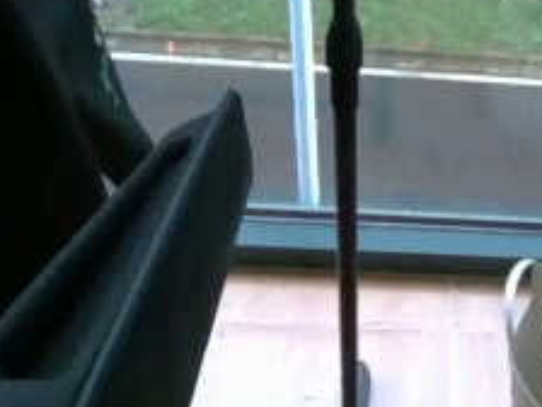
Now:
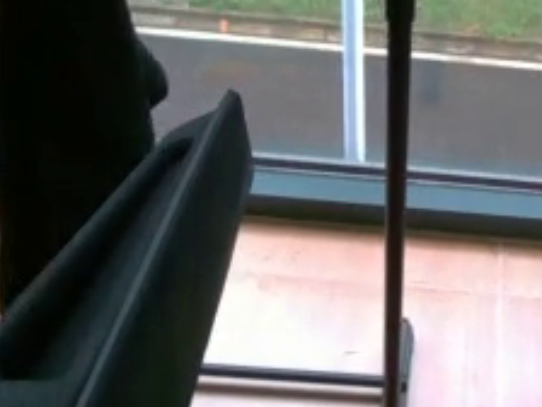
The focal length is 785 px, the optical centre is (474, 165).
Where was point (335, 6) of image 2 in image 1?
[283, 24]
